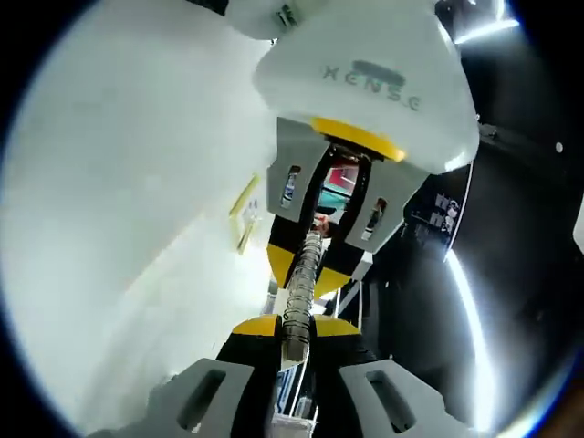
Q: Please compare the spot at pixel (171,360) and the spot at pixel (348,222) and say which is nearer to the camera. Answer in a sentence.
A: For the spot at pixel (171,360) versus the spot at pixel (348,222), closer to the camera is the spot at pixel (348,222).
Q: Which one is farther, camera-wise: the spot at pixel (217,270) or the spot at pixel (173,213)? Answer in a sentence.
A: Depth comparison of the spot at pixel (217,270) and the spot at pixel (173,213): the farther is the spot at pixel (217,270).
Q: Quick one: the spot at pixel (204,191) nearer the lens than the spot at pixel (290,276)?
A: no
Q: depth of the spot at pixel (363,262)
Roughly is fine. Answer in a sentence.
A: The depth at the spot at pixel (363,262) is 4216 millimeters.
